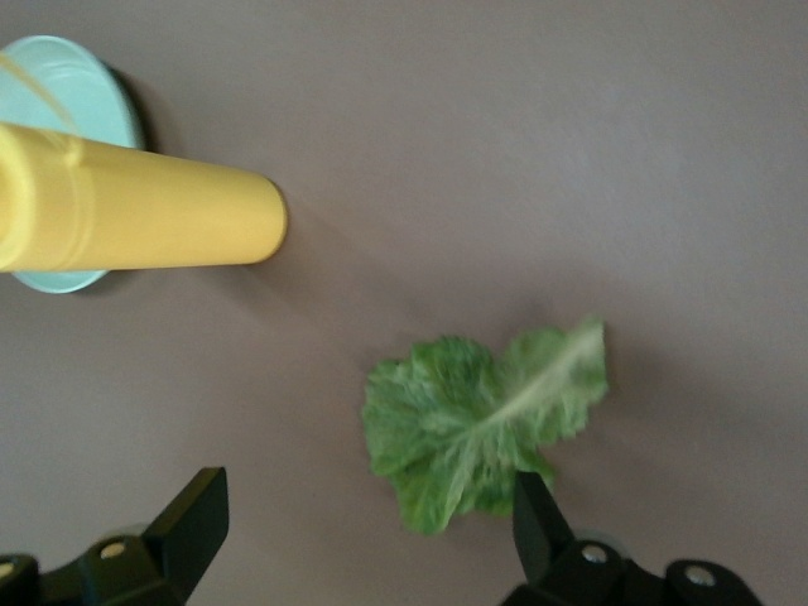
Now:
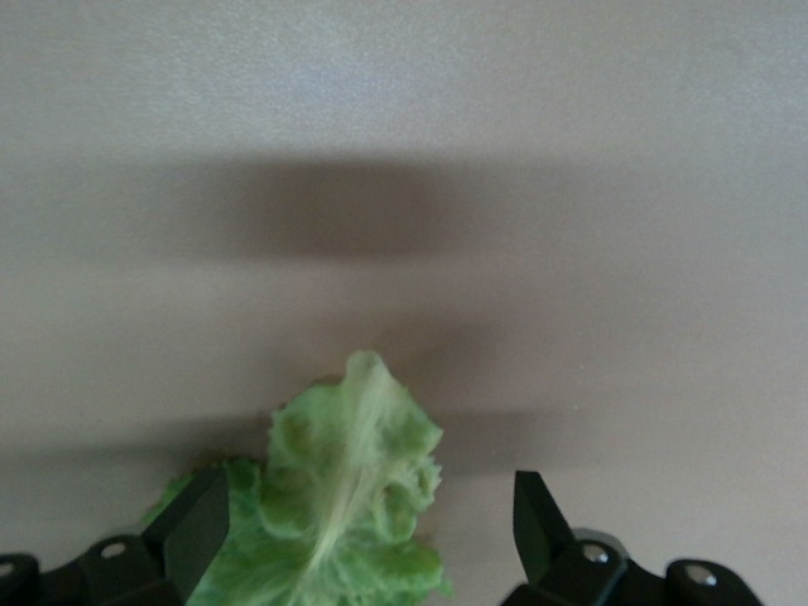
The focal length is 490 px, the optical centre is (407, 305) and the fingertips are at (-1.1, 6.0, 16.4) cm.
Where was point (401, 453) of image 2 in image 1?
[579, 386]
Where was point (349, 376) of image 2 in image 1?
[575, 327]
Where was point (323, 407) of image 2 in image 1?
[549, 340]
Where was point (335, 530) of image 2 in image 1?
[512, 408]
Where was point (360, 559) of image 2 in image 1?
[512, 438]
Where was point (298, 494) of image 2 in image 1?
[505, 379]
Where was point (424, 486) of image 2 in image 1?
[573, 422]
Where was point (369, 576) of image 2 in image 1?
[511, 451]
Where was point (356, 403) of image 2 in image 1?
[573, 340]
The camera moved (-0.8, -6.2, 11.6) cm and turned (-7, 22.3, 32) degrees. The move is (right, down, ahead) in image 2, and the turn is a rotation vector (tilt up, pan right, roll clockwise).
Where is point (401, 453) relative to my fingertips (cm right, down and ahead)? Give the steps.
Same point in image 1: (579, 386)
Lens distortion: small
Without the rotation = (579, 386) rotated by (7, -22.3, -32) degrees = (390, 279)
Parallax in y = 279 - 453 = -174 px
Pixels from centre = 279 - 305 = -26 px
Depth = (focal length * move down - pixels from centre * move ahead) / parallax = (490 * (-6.2) - (-26) * 11.6) / (-174) = (-3038 - (-301.6)) / (-174) = -2736.4 / (-174) = 15.7 cm
Right of the camera = (x - centre x) * depth / focal length = (401 - 407) * 15.7 / 490 = -0.2 cm
Down from the camera = (y - centre y) * depth / focal length = (453 - 305) * 15.7 / 490 = 4.7 cm
Offset = (right, down, depth) - fingertips = (-0.2, 4.7, 15.7) - (-1.1, 6.0, 16.4) = (0.9, -1.3, -0.7) cm
If I closed now, would that point be between the fingertips? maybe
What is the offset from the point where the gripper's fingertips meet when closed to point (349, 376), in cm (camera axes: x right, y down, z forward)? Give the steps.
Same point in image 1: (575, 327)
Lens distortion: small
Without the rotation = (575, 327) rotated by (7, -22.3, -32) degrees = (359, 232)
Parallax in y = 232 - 376 = -144 px
Pixels from centre = 232 - 305 = -73 px
Depth = (focal length * move down - pixels from centre * move ahead) / parallax = (490 * (-6.2) - (-73) * 11.6) / (-144) = (-3038 - (-846.8)) / (-144) = -2191.2 / (-144) = 15.2 cm
Right of the camera = (x - centre x) * depth / focal length = (349 - 407) * 15.2 / 490 = -1.8 cm
Down from the camera = (y - centre y) * depth / focal length = (376 - 305) * 15.2 / 490 = 2.2 cm
Offset = (right, down, depth) - fingertips = (-1.8, 2.2, 15.2) - (-1.1, 6.0, 16.4) = (-0.7, -3.8, -1.2) cm
If I closed now, would that point be between the fingertips? no
